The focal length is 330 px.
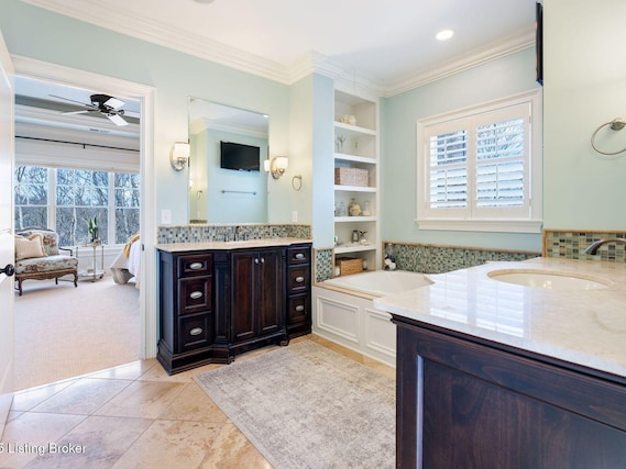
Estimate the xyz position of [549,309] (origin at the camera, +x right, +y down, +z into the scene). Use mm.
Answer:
(642, 203, 886)

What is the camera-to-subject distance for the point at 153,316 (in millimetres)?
2821

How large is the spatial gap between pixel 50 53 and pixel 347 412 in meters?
3.18

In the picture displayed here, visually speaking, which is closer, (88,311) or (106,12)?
(106,12)

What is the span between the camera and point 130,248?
5.28 m

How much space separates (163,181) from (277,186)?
1209 millimetres

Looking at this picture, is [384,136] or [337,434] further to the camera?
[384,136]

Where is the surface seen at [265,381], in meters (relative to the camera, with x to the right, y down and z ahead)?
(-0.34, 1.07, 2.39)

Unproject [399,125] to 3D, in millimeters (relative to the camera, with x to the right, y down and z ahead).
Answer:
(1031, -1288, 3883)

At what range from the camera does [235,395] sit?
2190 mm

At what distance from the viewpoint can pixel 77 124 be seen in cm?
534

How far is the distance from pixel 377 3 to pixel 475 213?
2.05m

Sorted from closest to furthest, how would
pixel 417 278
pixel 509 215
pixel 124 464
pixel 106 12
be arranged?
pixel 124 464
pixel 106 12
pixel 509 215
pixel 417 278

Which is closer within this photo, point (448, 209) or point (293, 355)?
point (293, 355)

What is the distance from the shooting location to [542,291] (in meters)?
1.09

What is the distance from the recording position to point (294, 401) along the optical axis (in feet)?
6.95

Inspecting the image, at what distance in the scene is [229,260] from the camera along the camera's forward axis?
2721 mm

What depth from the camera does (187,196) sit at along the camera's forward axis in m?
3.01

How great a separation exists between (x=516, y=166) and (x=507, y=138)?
0.90 ft

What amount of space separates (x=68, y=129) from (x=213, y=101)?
4.23 m

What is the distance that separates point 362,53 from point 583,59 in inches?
77.0

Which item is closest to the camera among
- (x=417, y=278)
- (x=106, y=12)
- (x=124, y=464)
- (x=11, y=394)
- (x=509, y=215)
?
(x=124, y=464)

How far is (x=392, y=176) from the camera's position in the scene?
397 centimetres
